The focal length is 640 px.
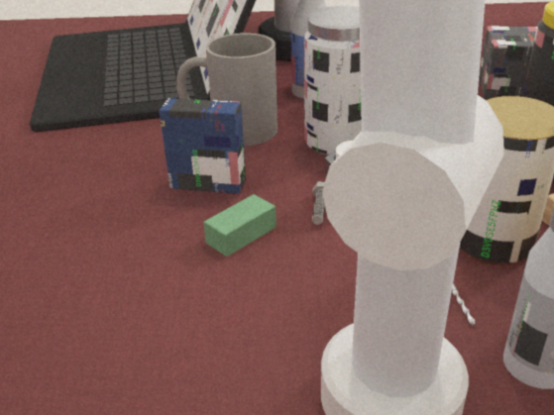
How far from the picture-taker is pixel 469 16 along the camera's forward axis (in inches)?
10.16

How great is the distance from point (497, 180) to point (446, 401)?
0.184 m

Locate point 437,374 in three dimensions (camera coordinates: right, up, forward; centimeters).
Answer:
(9.7, -10.1, 39.1)

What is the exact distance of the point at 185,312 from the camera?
1.607ft

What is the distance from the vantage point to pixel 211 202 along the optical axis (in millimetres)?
615

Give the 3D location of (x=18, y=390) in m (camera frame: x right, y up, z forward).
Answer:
(-0.177, -0.125, 0.429)

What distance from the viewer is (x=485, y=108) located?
0.319 m

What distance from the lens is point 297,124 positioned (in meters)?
0.745

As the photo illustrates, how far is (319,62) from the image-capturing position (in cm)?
62.4

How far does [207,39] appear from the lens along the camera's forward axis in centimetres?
84.6

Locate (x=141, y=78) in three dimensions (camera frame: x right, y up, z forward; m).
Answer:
(-0.179, 0.170, 0.838)

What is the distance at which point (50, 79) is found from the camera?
847mm

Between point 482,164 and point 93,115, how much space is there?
0.560m

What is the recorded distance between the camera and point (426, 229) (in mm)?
290
